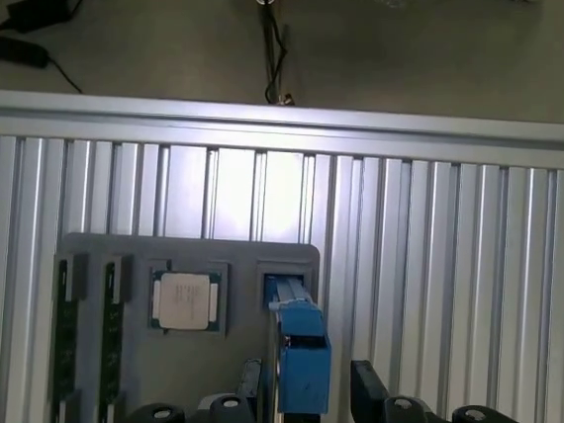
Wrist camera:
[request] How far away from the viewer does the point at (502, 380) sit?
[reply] ~31.2 cm
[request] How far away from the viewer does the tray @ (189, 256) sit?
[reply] ~30.3 cm
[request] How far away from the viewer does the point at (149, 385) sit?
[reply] ~29.8 cm
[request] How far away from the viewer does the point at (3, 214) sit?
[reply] ~31.3 cm
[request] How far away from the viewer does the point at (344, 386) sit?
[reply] ~30.9 cm
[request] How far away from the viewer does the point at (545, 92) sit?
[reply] ~120.6 cm
